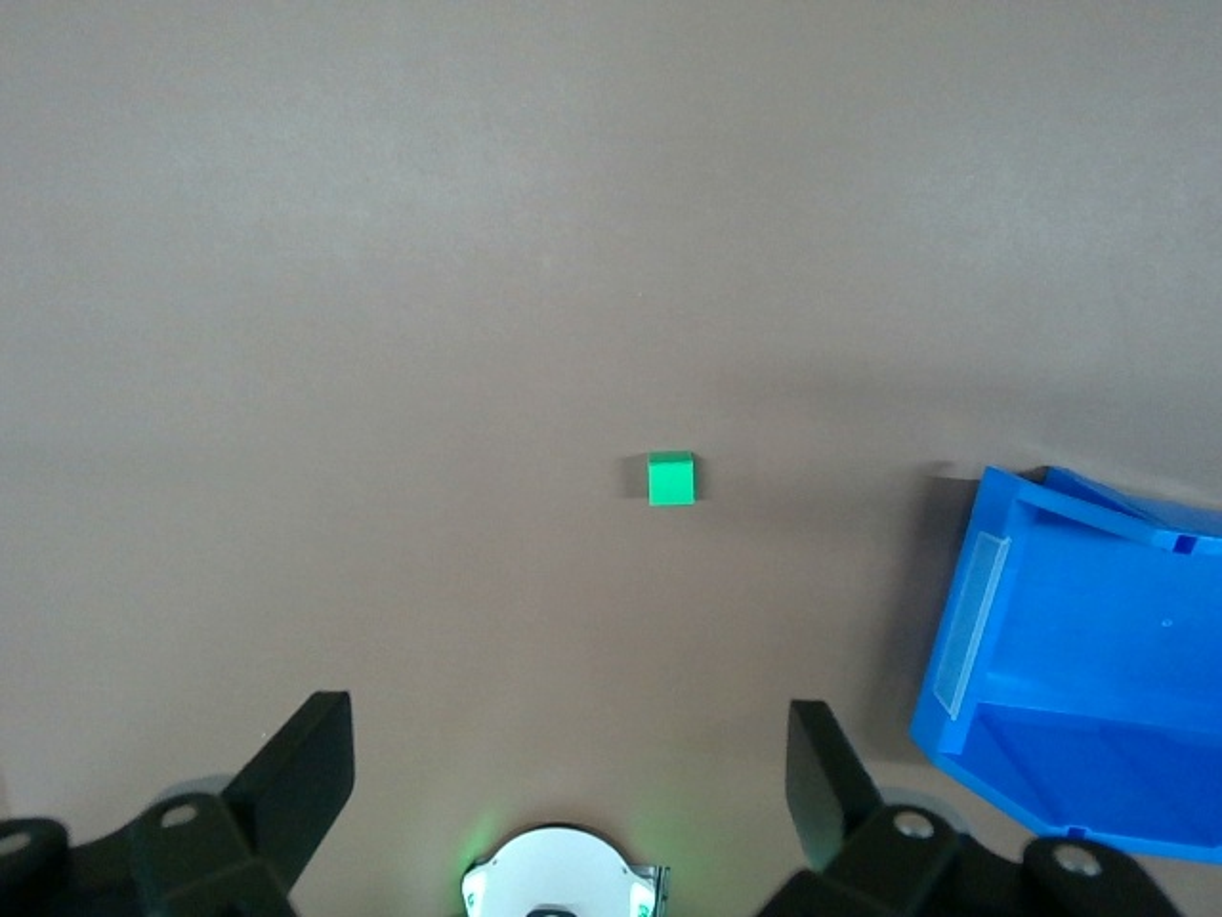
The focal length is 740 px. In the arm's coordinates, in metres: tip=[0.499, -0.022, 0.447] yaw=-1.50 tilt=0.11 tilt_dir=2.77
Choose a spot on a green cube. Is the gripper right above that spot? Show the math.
Green cube: at (673, 478)
Going straight down, the gripper lands at: (630, 439)
Offset right in the picture ≈ 0.034 m
Offset up in the picture ≈ -0.027 m
Picture right, in the arm's axes = (cos(yaw), sin(yaw)) = (cos(-1.50), sin(-1.50)) = (0.071, -0.997)
Picture up, in the arm's axes = (-sin(yaw), cos(yaw)) = (0.997, 0.071)
Move = offset right × picture right + offset up × picture up = 0.034 × (0.071, -0.997) + (-0.027) × (0.997, 0.071) = (-0.025, -0.036) m
Goal = tip + move = (0.499, -0.022) + (-0.025, -0.036) = (0.474, -0.058) m
Length of the move = √((-0.025)² + (-0.036)²) = 0.044 m
Lined up (within 0.02 m)? 0.044 ≥ 0.02, so no
